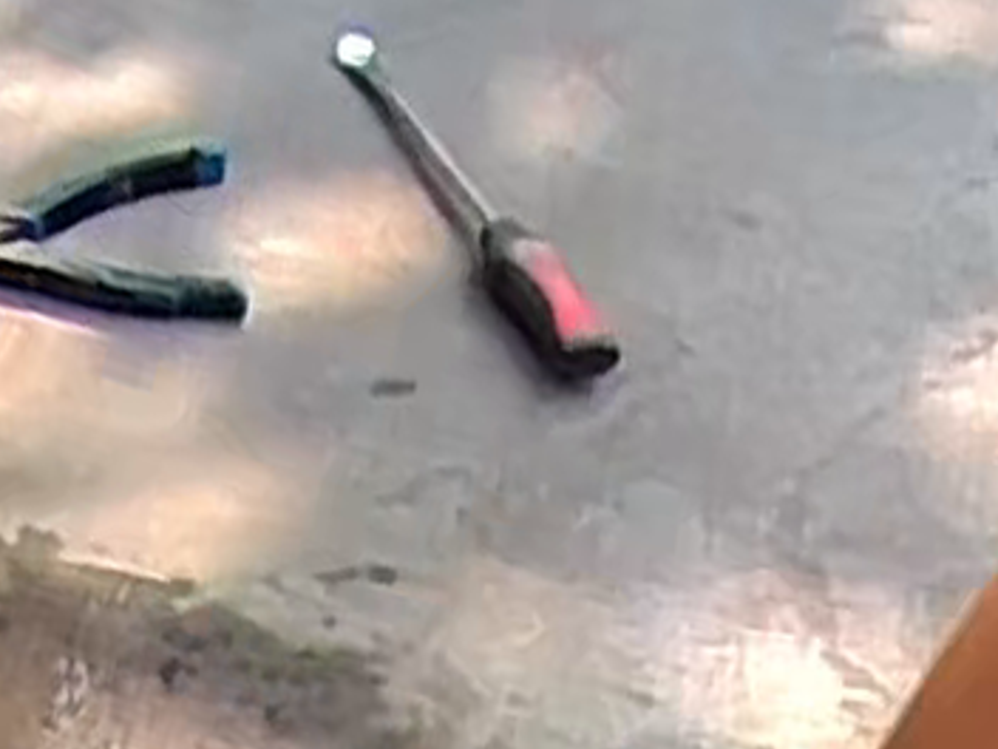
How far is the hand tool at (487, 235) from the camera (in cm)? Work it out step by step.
Edges: (357, 29), (594, 379)
Physical span across the view: about 19.8 cm
Span in pixels = sqrt((594 - 357)^2 + (379 - 29)^2) = 423 px
Focal length: about 2210 px
Depth = focal length * physical span / span in pixels = 2210 * 19.8 / 423 = 103.4 cm
